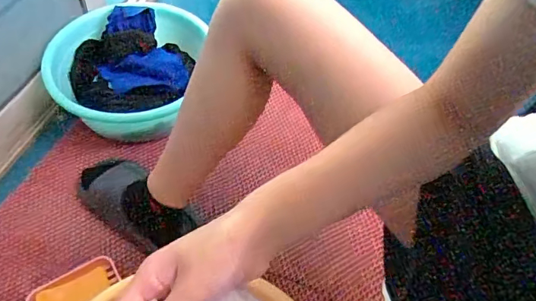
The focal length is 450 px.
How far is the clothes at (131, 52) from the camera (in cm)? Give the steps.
Opposite edges: (72, 61), (195, 61)
True span ≈ 24.6 cm
Apparent span = 195 - 72 = 123 px
Depth = focal length × true span / apparent span = 450 × 24.6 / 123 = 90.0 cm
